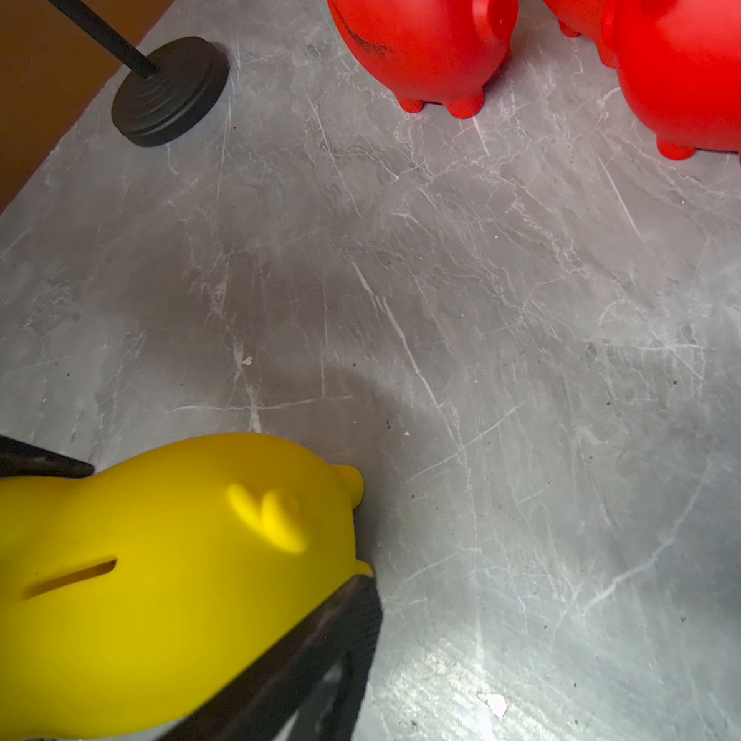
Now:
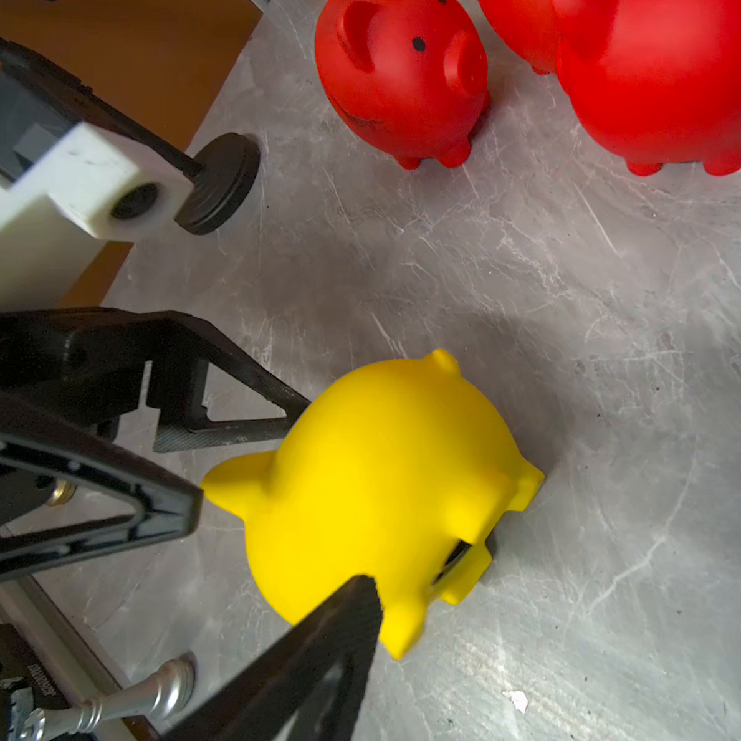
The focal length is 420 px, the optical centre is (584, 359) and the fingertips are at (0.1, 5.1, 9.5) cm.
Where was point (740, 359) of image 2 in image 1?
out of view
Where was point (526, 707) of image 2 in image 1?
[504, 711]
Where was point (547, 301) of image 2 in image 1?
[559, 276]
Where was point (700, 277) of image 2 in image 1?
[728, 272]
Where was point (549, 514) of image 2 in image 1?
[546, 504]
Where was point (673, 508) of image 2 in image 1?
[683, 510]
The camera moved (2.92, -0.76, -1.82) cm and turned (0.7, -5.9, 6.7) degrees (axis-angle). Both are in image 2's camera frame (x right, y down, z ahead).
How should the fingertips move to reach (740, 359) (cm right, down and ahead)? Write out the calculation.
Match in image 1: out of view, so can't triangulate
Depth ≈ 21.2 cm
Right of the camera = (x - centre x) × depth / focal length = (740 - 584) × 21.2 / 420 = 7.9 cm
Down from the camera = (y - centre y) × depth / focal length = (359 - 359) × 21.2 / 420 = 0.0 cm
Offset = (right, down, depth) - fingertips = (7.9, 0.0, 21.2) - (0.1, 5.1, 9.5) = (7.8, -5.1, 11.7) cm
If I closed now, would that point be between the fingertips? no
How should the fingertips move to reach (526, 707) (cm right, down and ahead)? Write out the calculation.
Match in image 1: (504, 711)
Lens distortion: small
With the camera's turn undone = (504, 711) rotated by (-0.7, 5.9, -6.7) degrees = (589, 721)
Shift in x = 589 - 526 = 63 px
Pixels from centre = 589 - 584 = 5 px
Depth = (focal length × move right - pixels from centre × move ahead) / shift = (420 × 2.92 - 5 × (-1.82)) / 63 = (1226.4 - (-9.1)) / 63 = 1235.5 / 63 = 19.6 cm
Right of the camera ≈ -2.7 cm
Down from the camera ≈ 15.1 cm
Offset = (right, down, depth) - fingertips = (-2.7, 15.1, 19.6) - (0.1, 5.1, 9.5) = (-2.8, 10.0, 10.1) cm
If I closed now, would that point be between the fingertips? no
